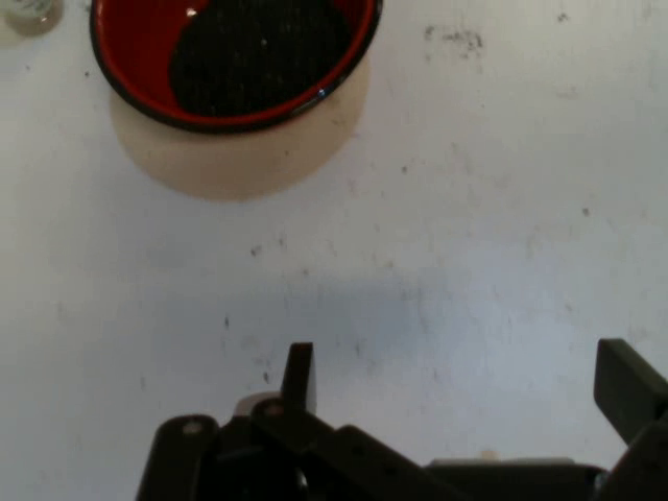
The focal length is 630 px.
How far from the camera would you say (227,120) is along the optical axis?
31.2cm

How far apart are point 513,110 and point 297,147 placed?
0.405ft

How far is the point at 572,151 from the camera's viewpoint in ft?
1.133

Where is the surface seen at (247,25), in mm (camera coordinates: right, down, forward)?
(-48, -127, 357)

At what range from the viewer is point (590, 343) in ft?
1.025

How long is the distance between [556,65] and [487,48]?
0.131 ft

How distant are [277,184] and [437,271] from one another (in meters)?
0.104

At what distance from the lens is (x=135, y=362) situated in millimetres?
338

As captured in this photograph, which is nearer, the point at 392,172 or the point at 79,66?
the point at 392,172

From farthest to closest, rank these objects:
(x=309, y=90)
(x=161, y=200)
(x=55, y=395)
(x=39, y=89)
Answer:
(x=39, y=89) > (x=161, y=200) > (x=55, y=395) > (x=309, y=90)

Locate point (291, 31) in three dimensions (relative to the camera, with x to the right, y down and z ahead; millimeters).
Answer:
(-23, -121, 350)

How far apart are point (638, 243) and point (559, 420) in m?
0.099

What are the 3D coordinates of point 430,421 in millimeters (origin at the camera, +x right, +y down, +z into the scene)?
(47, 84, 311)

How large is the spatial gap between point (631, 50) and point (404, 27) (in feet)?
0.426

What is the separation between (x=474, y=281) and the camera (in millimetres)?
330

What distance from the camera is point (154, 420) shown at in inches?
12.88

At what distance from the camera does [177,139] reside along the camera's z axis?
0.378 meters

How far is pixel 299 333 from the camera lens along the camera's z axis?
1.090ft

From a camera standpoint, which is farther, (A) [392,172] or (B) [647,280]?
(A) [392,172]

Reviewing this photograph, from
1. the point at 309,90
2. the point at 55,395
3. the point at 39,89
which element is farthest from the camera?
the point at 39,89

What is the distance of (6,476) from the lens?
32.6 centimetres

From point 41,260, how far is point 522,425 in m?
0.275

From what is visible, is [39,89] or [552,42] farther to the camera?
[39,89]
